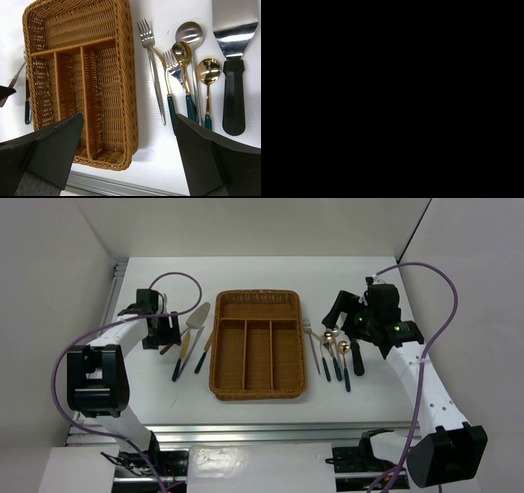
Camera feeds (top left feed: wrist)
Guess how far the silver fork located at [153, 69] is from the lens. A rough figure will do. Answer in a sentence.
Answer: The silver fork located at [153, 69] lies at roughly 33 centimeters from the camera.
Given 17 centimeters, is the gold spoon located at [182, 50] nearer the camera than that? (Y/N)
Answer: N
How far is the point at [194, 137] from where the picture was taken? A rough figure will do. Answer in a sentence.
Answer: The distance between the lens and the point at [194, 137] is 10 centimeters.
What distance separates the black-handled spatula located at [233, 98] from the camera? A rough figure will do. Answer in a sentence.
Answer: The black-handled spatula located at [233, 98] lies at roughly 26 centimeters from the camera.
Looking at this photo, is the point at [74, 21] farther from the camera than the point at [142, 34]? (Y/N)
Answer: Y
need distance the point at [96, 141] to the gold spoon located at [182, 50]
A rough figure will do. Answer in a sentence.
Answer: The gold spoon located at [182, 50] lies at a distance from the point at [96, 141] of about 27 centimeters.
